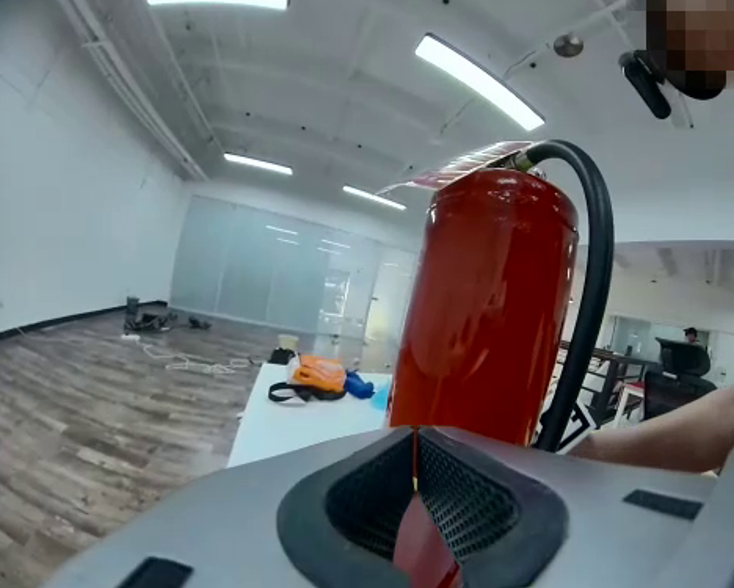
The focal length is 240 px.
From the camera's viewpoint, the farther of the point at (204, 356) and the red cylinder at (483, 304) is the point at (204, 356).
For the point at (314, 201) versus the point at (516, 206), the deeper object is the point at (314, 201).
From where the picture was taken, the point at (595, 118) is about 159.7 centimeters away.
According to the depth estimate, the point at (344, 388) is 67.8 centimeters from the camera.
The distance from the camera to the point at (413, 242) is 600.1 centimeters.
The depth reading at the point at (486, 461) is 6.1 centimeters.
